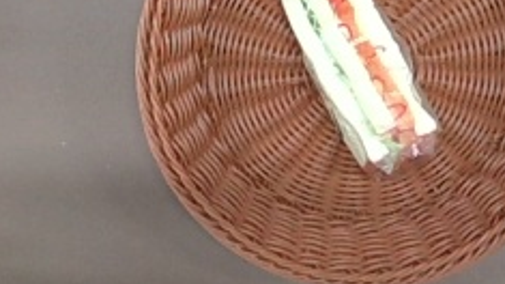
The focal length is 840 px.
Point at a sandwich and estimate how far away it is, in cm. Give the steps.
Position in the image: (357, 61)
Opposite edges: (316, 83), (397, 43)
Size in the image = √((397 - 316)² + (83 - 43)²) = 90 px
Physical size ≈ 5.6 cm
Depth = focal length × physical size / size in the image = 840 × 5.6 / 90 = 52.3 cm
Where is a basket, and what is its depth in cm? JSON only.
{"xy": [213, 155], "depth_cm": 58.2}
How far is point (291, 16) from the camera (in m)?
0.543
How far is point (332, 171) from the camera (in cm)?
59.3
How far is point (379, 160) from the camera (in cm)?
49.7
